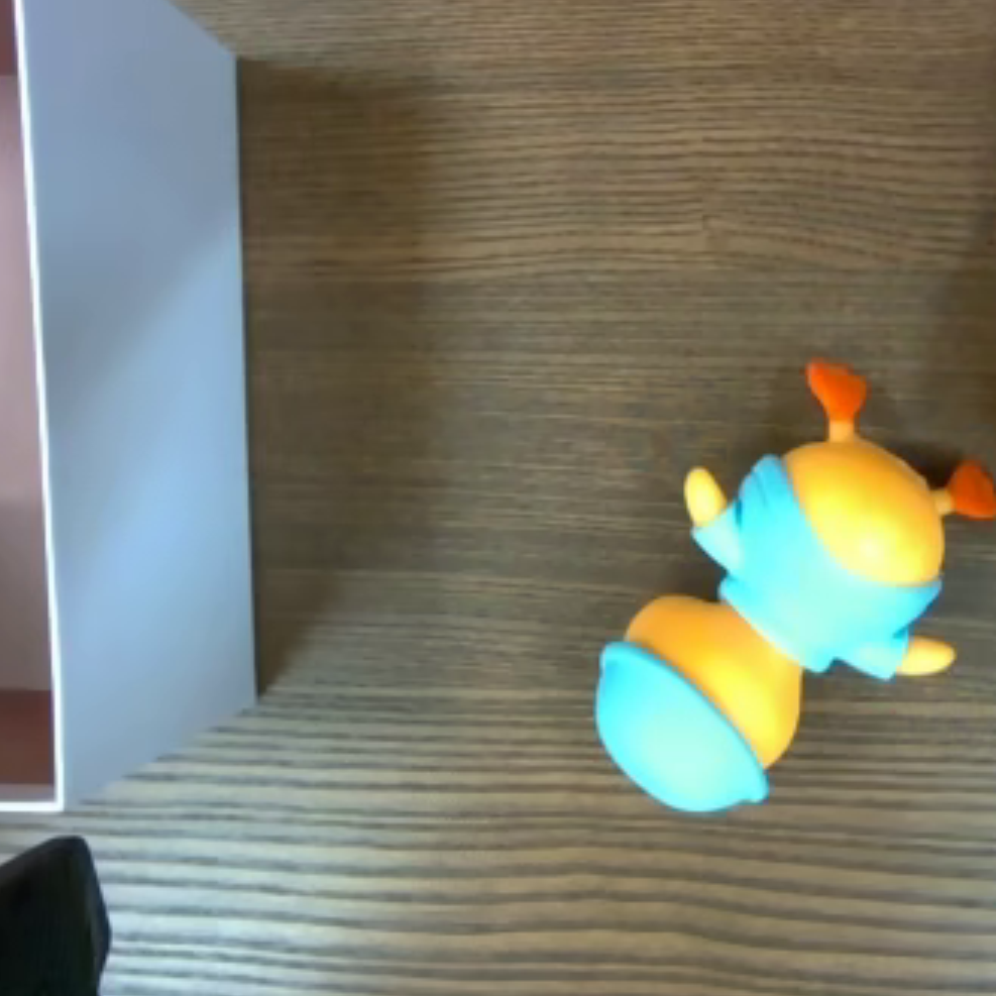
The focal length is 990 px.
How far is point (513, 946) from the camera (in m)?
0.294
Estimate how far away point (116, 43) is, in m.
0.222
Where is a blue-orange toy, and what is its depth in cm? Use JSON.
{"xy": [824, 543], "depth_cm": 22.7}
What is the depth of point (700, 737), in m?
0.231
